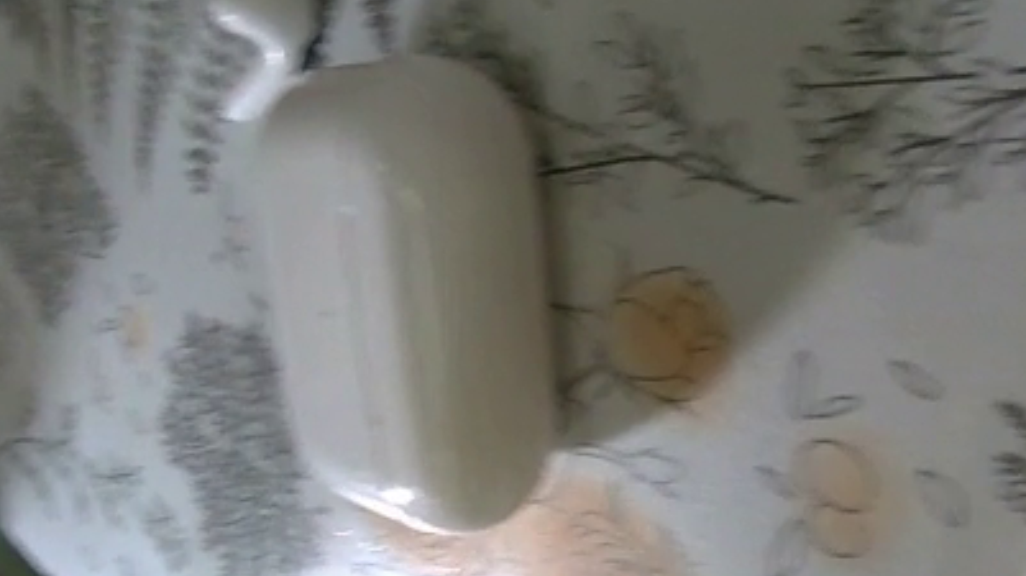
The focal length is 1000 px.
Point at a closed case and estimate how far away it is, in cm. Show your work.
Pixel: (400, 290)
Endpoints: (384, 63), (434, 531)
Apparent size = √((434 - 384)² + (531 - 63)²) = 471 px
Real size ≈ 5.7 cm
Distance from the camera = focal length · real size / apparent size = 1000 · 5.7 / 471 = 12.1 cm
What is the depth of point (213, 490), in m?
0.205
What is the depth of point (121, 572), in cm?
25.0
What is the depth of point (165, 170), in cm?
19.0
